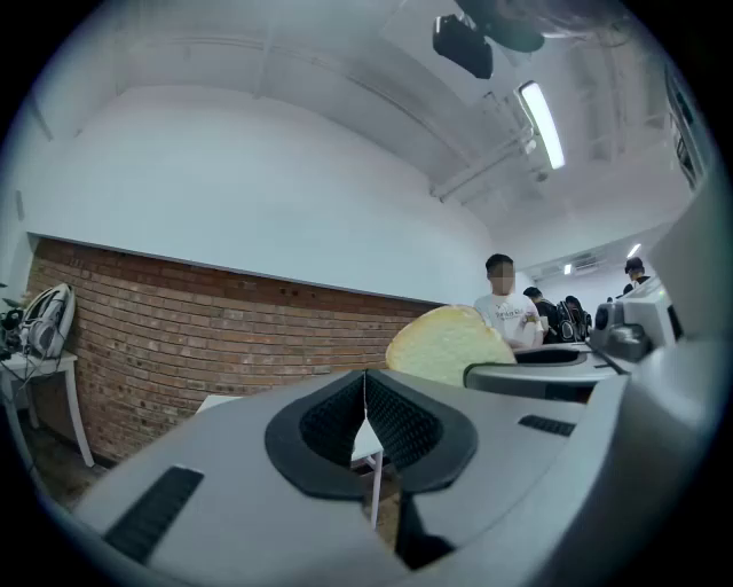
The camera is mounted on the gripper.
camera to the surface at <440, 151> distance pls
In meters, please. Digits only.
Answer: 1.627
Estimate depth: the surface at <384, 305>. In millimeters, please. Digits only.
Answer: 1338
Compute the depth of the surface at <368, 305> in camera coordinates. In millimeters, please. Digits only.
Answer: 1260
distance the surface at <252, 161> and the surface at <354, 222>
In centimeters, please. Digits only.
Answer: 79.8
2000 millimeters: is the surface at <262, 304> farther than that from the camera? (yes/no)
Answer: No.
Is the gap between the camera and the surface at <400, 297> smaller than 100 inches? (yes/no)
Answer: Yes.
